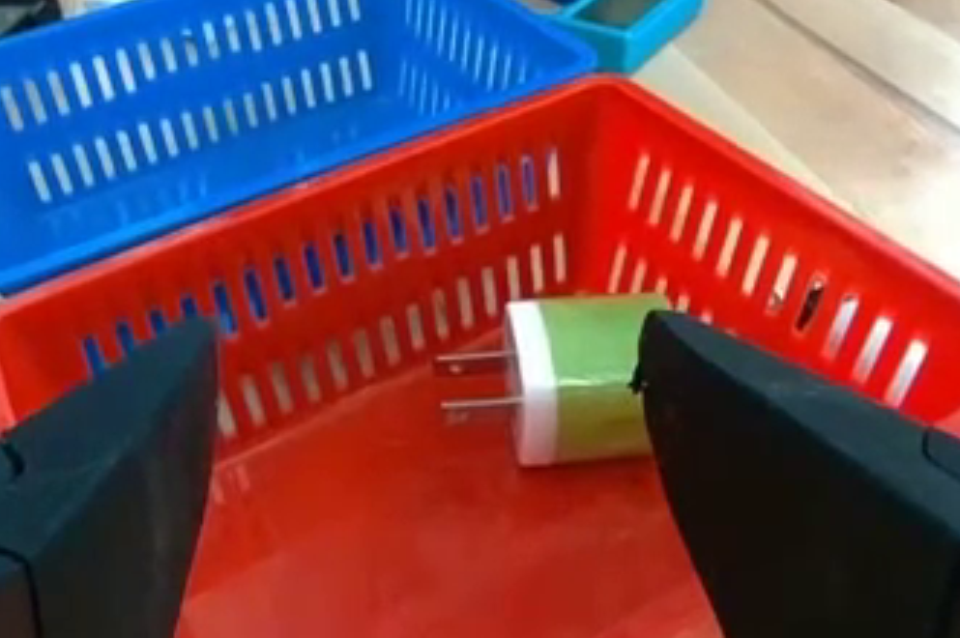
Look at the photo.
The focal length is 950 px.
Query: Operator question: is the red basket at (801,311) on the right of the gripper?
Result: Yes.
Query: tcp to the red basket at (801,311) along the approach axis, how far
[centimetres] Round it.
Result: 7cm.
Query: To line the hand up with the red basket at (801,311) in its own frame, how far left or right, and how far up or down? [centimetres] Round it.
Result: 8cm right, 3cm down.
